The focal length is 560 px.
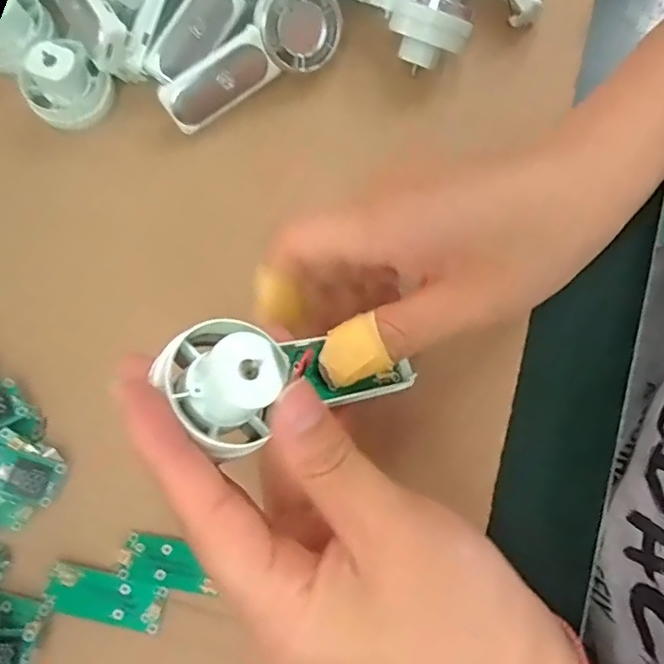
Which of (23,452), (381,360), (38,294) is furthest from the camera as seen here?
(38,294)

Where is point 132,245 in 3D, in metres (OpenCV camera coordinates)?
(-0.098, -0.043, 0.280)

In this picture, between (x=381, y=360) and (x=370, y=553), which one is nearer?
(x=370, y=553)

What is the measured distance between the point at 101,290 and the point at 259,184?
93mm

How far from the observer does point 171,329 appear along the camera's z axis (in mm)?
278

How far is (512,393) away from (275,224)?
0.142 m

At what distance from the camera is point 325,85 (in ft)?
0.947

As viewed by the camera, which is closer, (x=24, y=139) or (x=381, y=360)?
(x=381, y=360)

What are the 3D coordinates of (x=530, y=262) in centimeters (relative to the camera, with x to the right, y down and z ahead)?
(6.1, -2.1, 17.0)

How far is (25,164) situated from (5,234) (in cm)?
3.6

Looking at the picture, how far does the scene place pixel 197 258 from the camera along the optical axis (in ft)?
0.932

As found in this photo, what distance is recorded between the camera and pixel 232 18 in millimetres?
275

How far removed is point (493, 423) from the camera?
254 mm

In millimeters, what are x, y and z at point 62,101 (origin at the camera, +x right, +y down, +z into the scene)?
(-129, -110, 271)

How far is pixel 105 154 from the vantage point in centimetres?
27.9

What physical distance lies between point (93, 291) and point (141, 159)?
69 millimetres

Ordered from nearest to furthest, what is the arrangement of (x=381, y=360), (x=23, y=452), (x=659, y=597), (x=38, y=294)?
(x=381, y=360), (x=659, y=597), (x=23, y=452), (x=38, y=294)

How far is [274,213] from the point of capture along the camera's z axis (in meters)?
0.286

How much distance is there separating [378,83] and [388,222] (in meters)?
0.146

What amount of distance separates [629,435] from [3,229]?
12.95 inches

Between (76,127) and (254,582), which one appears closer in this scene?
(254,582)

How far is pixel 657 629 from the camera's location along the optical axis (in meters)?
0.211

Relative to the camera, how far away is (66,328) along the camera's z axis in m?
0.266
